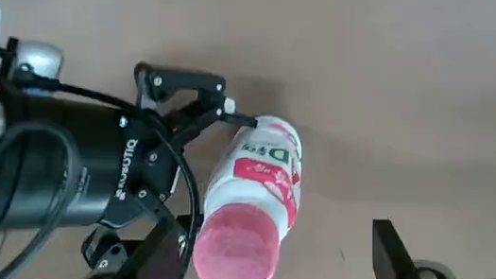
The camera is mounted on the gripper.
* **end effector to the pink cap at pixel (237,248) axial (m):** 0.016
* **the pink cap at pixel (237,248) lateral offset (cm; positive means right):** -2.0
